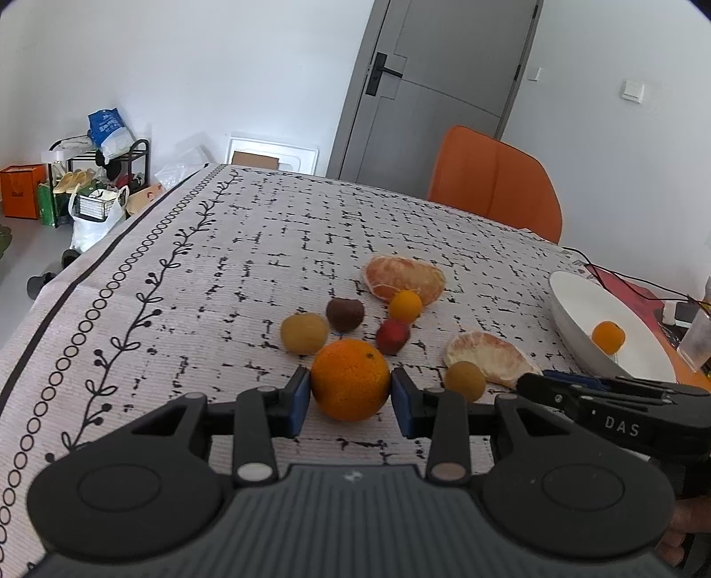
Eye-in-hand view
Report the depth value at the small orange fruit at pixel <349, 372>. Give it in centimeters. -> Estimated at 13.8 centimeters.
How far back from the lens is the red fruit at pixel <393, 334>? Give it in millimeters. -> About 208 millimeters from the camera.
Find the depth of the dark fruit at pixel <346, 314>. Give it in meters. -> Close to 0.217 meters.
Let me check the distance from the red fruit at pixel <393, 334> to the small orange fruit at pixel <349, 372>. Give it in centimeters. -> roughly 7.6 centimeters
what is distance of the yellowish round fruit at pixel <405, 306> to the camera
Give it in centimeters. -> It's roughly 24.0 centimeters from the lens.
